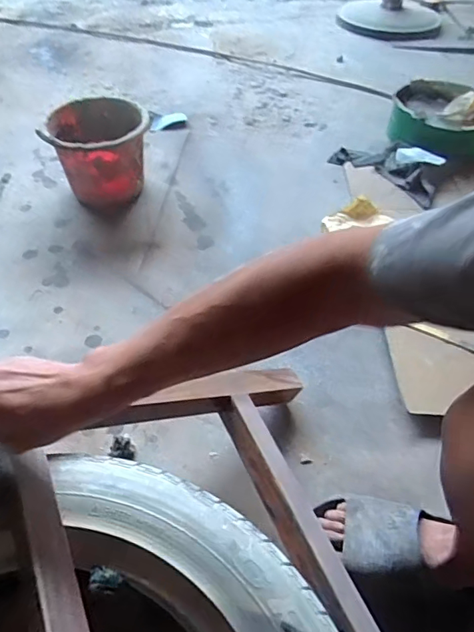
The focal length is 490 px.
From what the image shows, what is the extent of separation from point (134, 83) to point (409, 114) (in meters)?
0.810

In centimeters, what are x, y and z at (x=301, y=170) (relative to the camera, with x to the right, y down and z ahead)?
(15.9, -35.5, 117.5)

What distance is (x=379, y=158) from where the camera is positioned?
115.2 cm

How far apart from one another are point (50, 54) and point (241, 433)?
1472mm

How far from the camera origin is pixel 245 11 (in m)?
1.817

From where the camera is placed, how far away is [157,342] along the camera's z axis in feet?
1.290

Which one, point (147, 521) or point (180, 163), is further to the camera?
point (180, 163)

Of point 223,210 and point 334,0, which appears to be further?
point 334,0

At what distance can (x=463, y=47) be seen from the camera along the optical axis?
1.585 m

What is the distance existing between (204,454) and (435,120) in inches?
38.03

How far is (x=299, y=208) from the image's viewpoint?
1080 mm

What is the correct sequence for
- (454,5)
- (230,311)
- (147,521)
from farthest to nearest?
(454,5) → (147,521) → (230,311)

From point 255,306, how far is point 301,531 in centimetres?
33.1

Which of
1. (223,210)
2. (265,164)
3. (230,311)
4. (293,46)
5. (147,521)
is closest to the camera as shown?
(230,311)

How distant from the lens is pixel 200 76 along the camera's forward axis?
1483mm

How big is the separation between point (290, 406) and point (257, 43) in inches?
52.87

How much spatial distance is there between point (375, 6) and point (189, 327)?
186.2 cm

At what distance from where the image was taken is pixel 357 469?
71.5cm

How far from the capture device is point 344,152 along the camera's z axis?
1.196m

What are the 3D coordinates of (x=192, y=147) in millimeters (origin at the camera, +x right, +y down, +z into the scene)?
(-111, -425, 1213)

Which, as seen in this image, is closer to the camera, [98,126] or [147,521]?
[147,521]

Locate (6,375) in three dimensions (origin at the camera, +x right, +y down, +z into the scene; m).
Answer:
(-0.191, 0.049, 0.409)

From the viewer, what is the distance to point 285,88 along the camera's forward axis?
143.6cm
